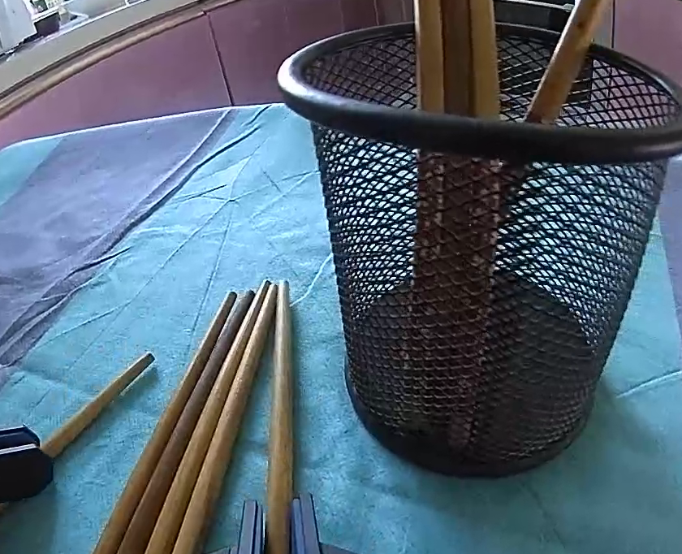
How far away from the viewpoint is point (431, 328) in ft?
0.33

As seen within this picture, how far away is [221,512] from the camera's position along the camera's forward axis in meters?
0.12

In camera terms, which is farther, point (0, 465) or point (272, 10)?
point (272, 10)

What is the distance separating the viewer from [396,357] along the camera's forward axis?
11.4 cm

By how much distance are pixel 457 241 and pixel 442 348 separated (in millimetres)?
27

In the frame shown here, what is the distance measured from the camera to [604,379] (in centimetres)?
14.5

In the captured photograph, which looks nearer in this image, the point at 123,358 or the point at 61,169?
the point at 123,358

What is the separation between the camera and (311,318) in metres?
0.18

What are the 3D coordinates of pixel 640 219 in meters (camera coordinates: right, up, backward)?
(0.059, 0.015, -0.086)

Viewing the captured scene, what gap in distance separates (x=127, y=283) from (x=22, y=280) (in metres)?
0.07

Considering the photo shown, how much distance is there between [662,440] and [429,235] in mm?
106

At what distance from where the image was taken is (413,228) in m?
0.09

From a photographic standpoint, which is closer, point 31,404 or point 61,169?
point 31,404

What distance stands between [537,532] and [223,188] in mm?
219

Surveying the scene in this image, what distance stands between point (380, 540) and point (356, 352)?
0.05 m

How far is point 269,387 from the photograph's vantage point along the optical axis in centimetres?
15.5

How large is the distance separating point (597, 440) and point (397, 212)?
9.5 centimetres

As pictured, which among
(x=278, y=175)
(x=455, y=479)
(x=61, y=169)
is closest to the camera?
(x=455, y=479)

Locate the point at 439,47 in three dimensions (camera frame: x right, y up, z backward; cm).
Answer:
(2.7, 6.2, -12.3)

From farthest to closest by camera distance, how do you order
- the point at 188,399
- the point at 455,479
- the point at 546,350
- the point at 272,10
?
the point at 272,10 → the point at 188,399 → the point at 455,479 → the point at 546,350

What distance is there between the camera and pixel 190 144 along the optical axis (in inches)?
12.11

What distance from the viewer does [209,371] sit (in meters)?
0.16

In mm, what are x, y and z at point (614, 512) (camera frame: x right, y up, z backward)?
(77, -58, -110)
